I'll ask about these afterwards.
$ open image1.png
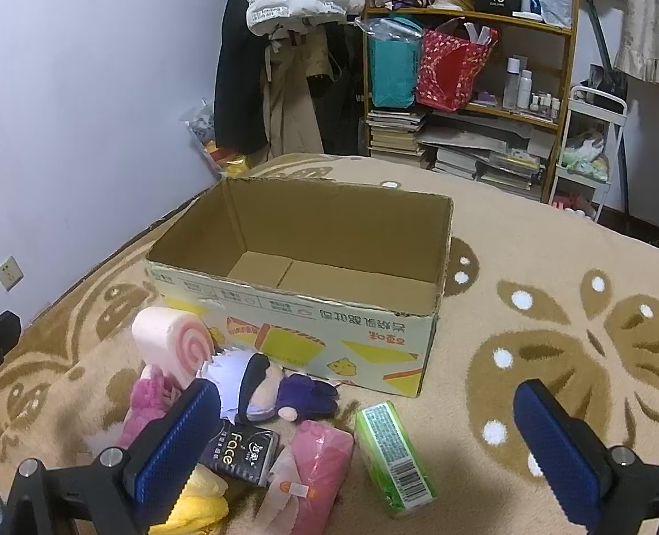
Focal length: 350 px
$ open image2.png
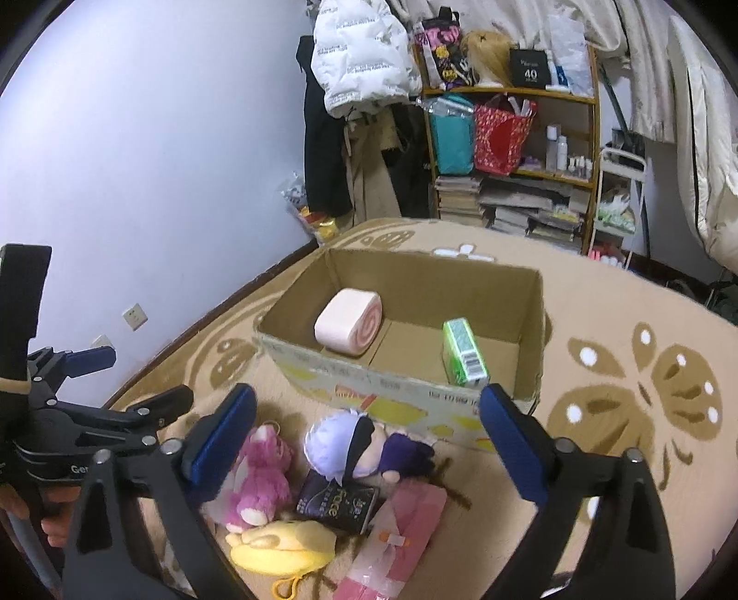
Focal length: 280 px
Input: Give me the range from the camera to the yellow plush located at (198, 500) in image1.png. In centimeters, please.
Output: Depth: 18.2cm.
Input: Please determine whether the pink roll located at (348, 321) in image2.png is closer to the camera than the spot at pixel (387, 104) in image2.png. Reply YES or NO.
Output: YES
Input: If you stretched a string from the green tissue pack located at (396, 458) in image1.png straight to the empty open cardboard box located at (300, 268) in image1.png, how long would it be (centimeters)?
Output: It's about 25.4cm.
